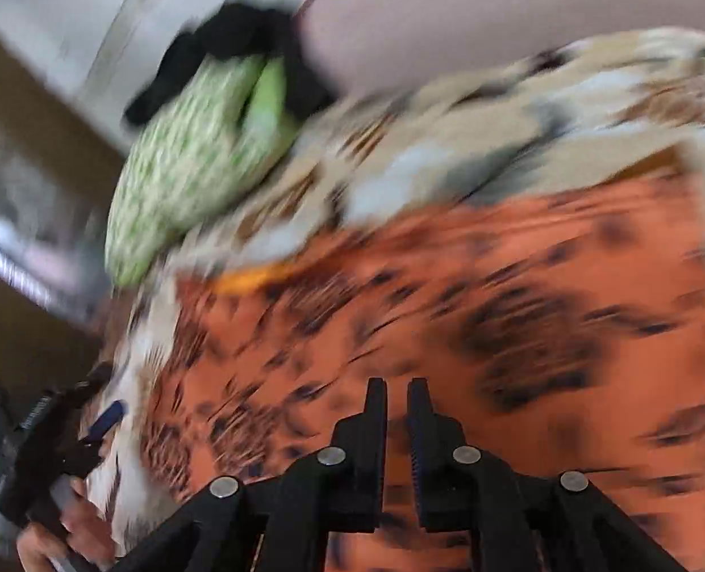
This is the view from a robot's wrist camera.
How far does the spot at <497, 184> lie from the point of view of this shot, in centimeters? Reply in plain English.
Along the camera's viewing axis, the spot at <497, 184> is 23.1cm out.
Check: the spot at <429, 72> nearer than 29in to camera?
yes
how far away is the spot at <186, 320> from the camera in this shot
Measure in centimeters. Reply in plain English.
Measured from the camera, the spot at <186, 320> is 38.6cm away.
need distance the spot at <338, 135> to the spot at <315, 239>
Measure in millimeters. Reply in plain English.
The segment joining the spot at <338, 135> and the spot at <315, 239> has a length of 180mm.
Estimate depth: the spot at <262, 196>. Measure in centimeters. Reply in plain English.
The spot at <262, 196> sits 47.7cm from the camera.
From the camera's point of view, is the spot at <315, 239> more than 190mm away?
yes
